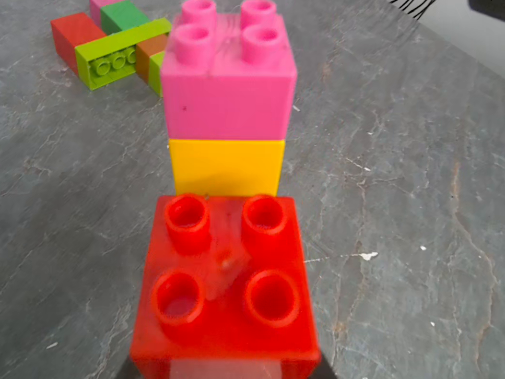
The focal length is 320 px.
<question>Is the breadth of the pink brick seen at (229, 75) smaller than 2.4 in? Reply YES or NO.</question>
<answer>YES</answer>
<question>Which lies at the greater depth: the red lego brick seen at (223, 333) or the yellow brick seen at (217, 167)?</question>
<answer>the yellow brick</answer>
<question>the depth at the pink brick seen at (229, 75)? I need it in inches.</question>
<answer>approximately 3 in</answer>
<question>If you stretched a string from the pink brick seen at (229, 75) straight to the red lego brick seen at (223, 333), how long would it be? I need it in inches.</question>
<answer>approximately 2 in</answer>
